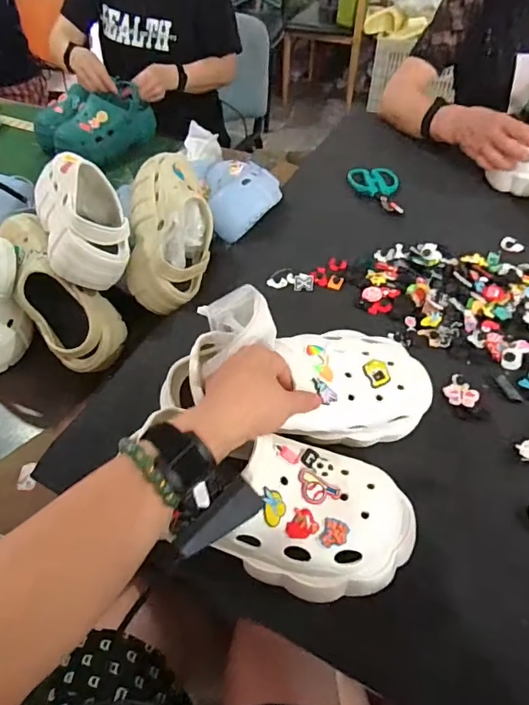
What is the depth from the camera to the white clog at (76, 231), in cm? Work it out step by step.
Edges: (66, 152), (100, 292)
Actual size across the line of sight ~ 21.2 cm
Size in the image = sqrt((100 - 66)**2 + (292 - 152)**2) = 144 px
Focal length ~ 480 px
Depth = focal length * actual size / size in the image = 480 * 21.2 / 144 = 70.7 cm
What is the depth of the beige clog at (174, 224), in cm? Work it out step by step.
Edges: (174, 152), (166, 315)
Actual size across the line of sight ~ 24.2 cm
Size in the image = sqrt((174 - 166)**2 + (315 - 152)**2) = 163 px
Depth = focal length * actual size / size in the image = 480 * 24.2 / 163 = 71.3 cm
